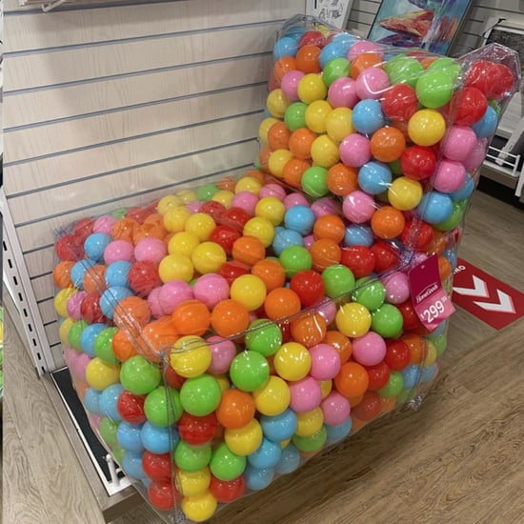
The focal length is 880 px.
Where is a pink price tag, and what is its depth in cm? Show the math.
Pixel: (429, 293)
Edge pixels: (423, 261), (435, 328)
Size in the image = √((435 - 423)² + (328 - 261)²) = 68 px
Physical size ≈ 13.4 cm
Distance from the camera = focal length · physical size / size in the image = 880 · 13.4 / 68 = 173.4 cm
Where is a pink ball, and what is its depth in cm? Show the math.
Pixel: (221, 354)
Edge pixels: (219, 373), (221, 337)
Size in the image = √((221 - 219)² + (373 - 337)²) = 36 px
Physical size ≈ 6.3 cm
Distance from the camera = focal length · physical size / size in the image = 880 · 6.3 / 36 = 154.0 cm
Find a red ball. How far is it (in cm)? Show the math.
Pixel: (228, 489)
Edge pixels: (210, 490), (246, 487)
Size in the image = √((246 - 210)² + (490 - 487)²) = 36 px
Physical size ≈ 6.6 cm
Distance from the camera = focal length · physical size / size in the image = 880 · 6.6 / 36 = 161.3 cm
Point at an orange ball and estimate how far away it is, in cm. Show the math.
Pixel: (230, 317)
Edge pixels: (211, 322), (249, 312)
Size in the image = √((249 - 211)² + (322 - 312)²) = 39 px
Physical size ≈ 6.8 cm
Distance from the camera = focal length · physical size / size in the image = 880 · 6.8 / 39 = 153.4 cm
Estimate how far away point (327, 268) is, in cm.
171.6
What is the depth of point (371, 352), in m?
1.670
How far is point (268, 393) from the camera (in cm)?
155.3
